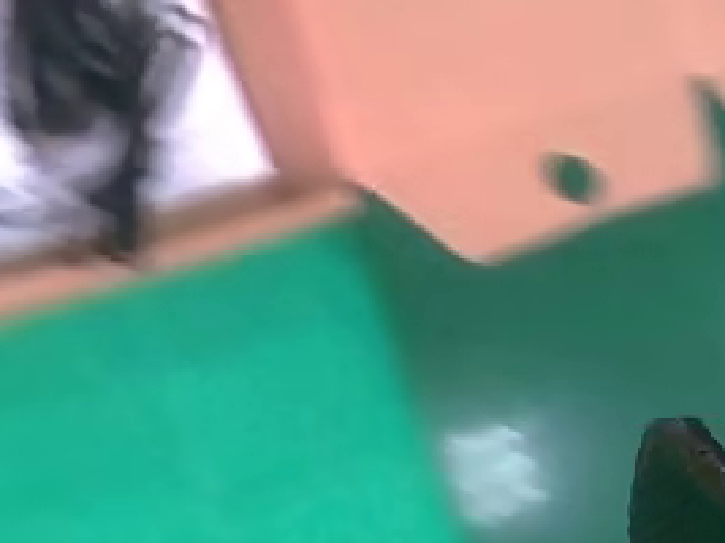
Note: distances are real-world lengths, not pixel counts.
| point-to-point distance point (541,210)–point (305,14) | 11.9 cm |
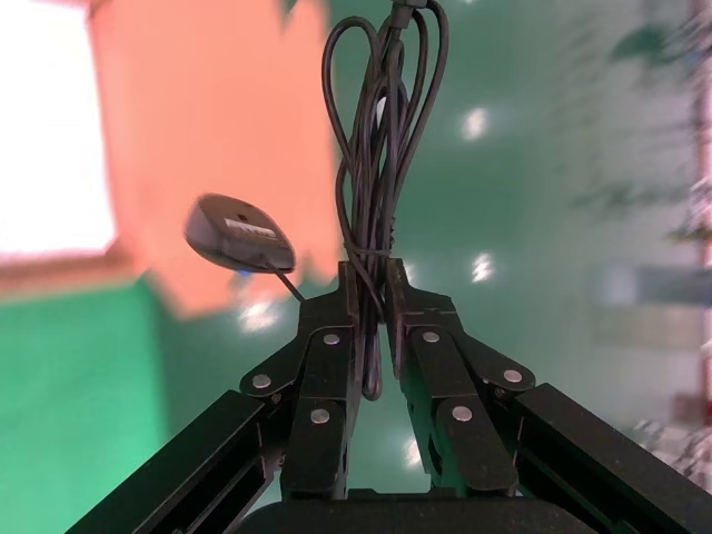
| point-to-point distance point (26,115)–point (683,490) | 39.4 cm |
